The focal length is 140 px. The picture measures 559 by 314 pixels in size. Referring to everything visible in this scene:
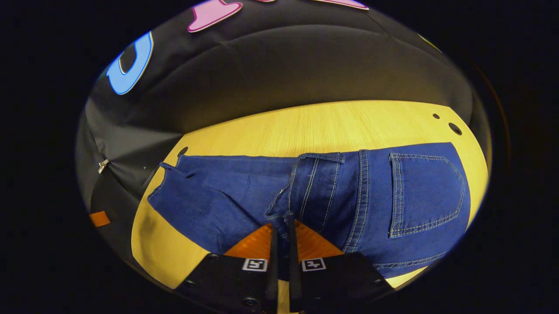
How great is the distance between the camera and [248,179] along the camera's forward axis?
195 millimetres

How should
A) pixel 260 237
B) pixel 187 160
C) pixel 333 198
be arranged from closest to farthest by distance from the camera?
1. pixel 260 237
2. pixel 333 198
3. pixel 187 160

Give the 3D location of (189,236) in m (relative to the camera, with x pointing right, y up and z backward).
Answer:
(-0.138, -0.131, -0.148)

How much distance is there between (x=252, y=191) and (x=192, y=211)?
0.381 ft

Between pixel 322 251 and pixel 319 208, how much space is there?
66 mm

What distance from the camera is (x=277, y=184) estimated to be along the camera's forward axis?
0.176 metres

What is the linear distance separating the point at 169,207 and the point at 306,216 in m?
0.262

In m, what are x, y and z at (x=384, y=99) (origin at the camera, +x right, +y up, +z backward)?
(0.262, 0.173, -0.243)

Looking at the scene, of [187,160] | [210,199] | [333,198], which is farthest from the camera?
[187,160]

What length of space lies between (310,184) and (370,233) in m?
0.091

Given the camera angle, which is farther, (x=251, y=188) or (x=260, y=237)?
(x=251, y=188)

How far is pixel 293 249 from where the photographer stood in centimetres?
7.7

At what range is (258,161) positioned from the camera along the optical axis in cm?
20.6

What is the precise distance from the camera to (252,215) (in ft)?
0.514

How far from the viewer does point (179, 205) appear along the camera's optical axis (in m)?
0.195

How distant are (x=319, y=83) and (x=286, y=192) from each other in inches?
9.78

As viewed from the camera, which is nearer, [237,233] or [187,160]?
[237,233]

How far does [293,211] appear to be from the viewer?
141 mm

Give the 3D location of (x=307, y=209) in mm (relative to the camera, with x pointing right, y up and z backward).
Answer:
(29, -60, -139)

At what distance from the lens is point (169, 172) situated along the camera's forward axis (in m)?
0.266

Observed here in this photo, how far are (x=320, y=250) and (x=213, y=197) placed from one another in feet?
0.575

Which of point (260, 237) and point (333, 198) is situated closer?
point (260, 237)

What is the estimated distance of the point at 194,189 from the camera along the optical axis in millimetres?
214
